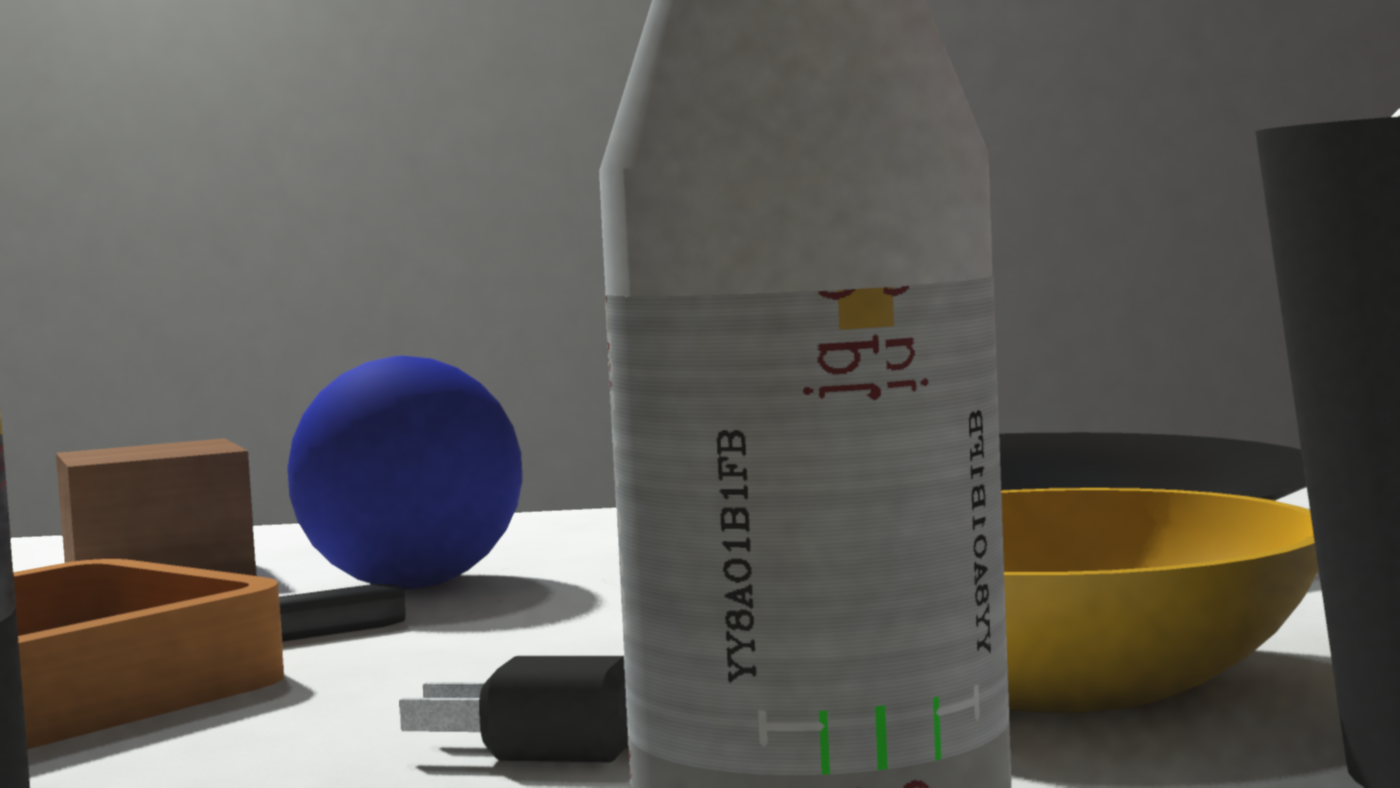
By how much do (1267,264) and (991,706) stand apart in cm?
353.9

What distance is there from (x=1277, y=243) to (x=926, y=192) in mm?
125

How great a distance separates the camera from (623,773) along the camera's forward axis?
36.5 centimetres

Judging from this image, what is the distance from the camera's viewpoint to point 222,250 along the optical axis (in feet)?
10.614

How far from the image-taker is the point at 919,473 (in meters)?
0.230

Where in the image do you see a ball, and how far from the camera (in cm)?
(404, 472), 53.1 cm

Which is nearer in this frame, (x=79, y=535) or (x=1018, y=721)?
(x=1018, y=721)

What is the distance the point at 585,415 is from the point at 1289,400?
1321 millimetres

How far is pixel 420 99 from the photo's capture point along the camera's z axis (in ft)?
10.769

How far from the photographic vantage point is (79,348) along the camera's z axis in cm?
320.1

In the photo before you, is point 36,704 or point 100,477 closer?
point 36,704

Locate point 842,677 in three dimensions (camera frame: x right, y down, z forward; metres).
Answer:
(0.017, 0.033, 0.229)

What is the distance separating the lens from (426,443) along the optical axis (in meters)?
0.534

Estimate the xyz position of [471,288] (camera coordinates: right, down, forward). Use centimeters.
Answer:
(-38.7, -17.8, 332.4)

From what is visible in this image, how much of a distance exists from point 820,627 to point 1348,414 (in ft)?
0.425

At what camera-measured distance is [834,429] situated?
8.92 inches

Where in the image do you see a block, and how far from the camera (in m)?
(159,505), 0.583 m

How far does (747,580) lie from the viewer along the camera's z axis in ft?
0.753
